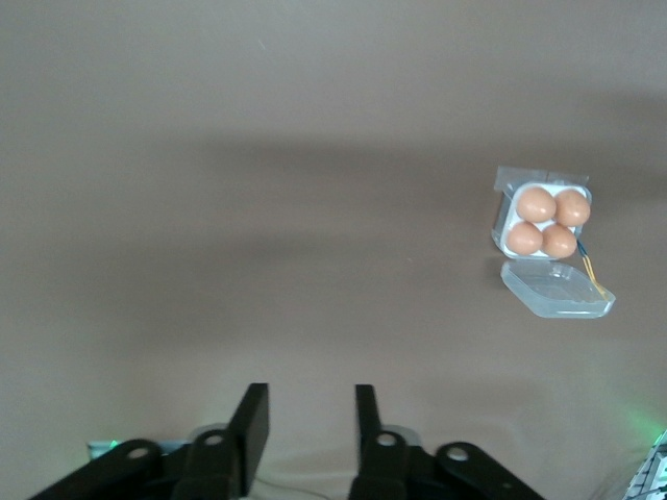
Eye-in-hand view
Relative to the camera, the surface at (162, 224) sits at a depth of 0.472 m.
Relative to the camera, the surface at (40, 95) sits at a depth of 0.400 m.
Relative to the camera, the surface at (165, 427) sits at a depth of 0.609 m.
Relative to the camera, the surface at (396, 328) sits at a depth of 0.582 m.
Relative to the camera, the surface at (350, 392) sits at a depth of 0.623 m.
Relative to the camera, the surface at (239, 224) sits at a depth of 0.484 m.
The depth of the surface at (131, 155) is 0.435 m.
